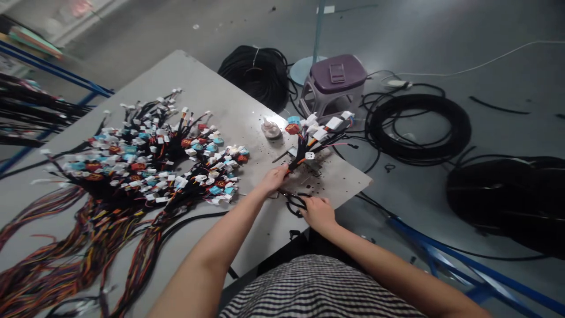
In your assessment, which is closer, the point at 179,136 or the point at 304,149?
the point at 304,149

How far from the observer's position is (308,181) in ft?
1.588

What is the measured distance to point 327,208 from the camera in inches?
15.56

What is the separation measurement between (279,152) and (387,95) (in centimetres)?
139.4

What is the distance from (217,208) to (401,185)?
138.4 cm

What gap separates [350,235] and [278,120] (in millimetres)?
523

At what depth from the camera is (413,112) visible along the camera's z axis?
1.148 metres

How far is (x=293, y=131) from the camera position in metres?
0.341

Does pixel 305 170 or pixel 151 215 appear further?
pixel 151 215

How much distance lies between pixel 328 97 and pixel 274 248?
1.099 metres

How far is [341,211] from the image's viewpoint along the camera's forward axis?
1.207 m

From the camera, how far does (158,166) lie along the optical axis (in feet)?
1.772

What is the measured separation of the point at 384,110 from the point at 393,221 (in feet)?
3.901

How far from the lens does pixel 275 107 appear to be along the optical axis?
126.2 centimetres

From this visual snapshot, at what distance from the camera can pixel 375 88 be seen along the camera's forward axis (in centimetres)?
124.8

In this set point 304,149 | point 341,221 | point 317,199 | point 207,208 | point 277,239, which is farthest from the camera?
point 341,221

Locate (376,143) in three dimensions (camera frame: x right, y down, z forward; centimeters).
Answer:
(85.1, -19.0, 118.2)

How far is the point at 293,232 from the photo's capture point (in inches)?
18.24

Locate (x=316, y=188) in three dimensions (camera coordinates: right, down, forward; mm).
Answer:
(139, 130, 478)

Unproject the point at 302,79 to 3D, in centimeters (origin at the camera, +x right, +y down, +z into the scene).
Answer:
(26.5, -108.7, 141.2)

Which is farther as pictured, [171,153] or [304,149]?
[171,153]

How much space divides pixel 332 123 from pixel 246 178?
384 millimetres

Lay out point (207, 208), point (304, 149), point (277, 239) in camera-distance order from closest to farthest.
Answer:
point (304, 149), point (277, 239), point (207, 208)
